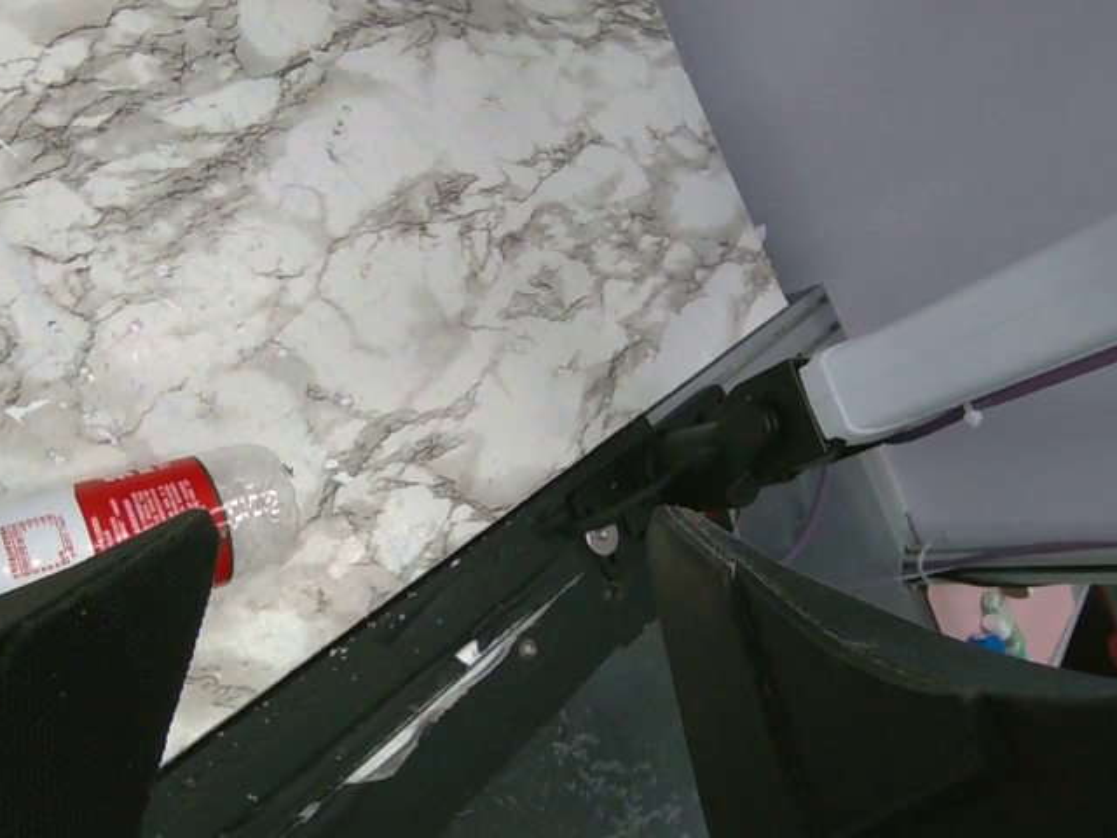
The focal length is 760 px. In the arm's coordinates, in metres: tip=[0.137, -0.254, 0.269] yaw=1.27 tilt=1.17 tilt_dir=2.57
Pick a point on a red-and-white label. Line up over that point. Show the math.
Red-and-white label: at (42, 531)
Where the gripper would land: (155, 564)
Offset right in the picture ≈ -0.053 m
Offset up in the picture ≈ 0.010 m
Picture right, in the arm's axes = (cos(yaw), sin(yaw)) = (cos(1.27), sin(1.27)) = (0.296, 0.955)
Picture up, in the arm's axes = (-sin(yaw), cos(yaw)) = (-0.955, 0.296)
Move = offset right · picture right + offset up · picture up = -0.053 · (0.296, 0.955) + 0.010 · (-0.955, 0.296) = (-0.025, -0.048) m
New position = tip + move = (0.137, -0.254) + (-0.025, -0.048) = (0.112, -0.302) m
Length of the move = √((-0.025)² + (-0.048)²) = 0.054 m
Lined up before the move (within 0.02 m)? 0.054 ≥ 0.02, so no
